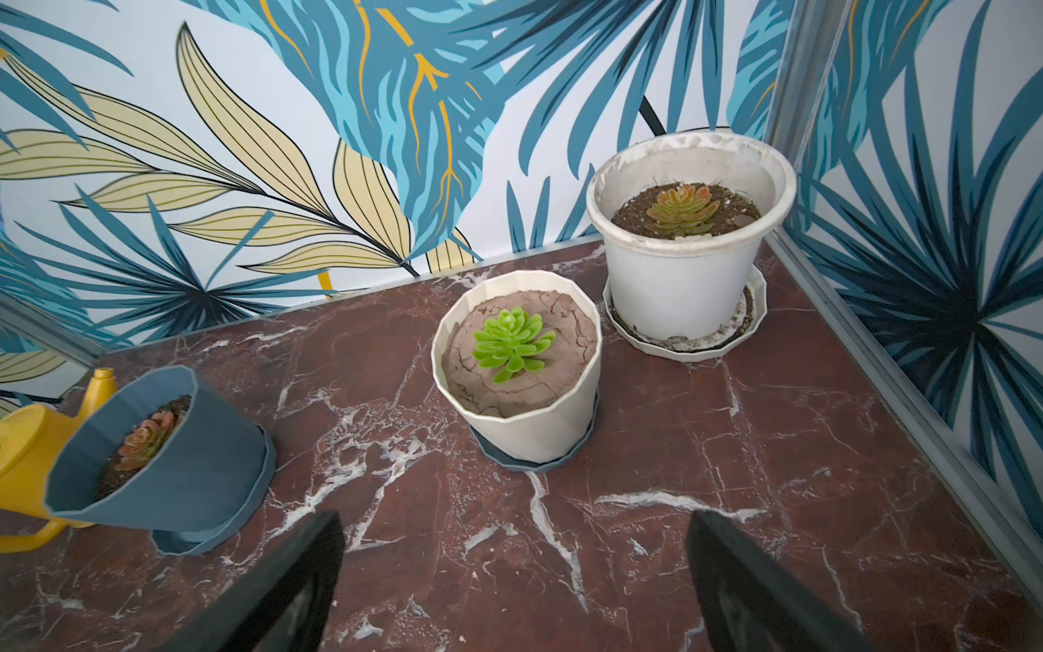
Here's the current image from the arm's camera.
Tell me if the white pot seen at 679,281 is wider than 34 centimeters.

No

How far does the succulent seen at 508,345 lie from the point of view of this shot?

~29.3 centimeters

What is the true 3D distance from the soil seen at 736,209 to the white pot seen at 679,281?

~10.1 centimeters

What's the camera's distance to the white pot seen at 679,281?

~32.0 centimeters

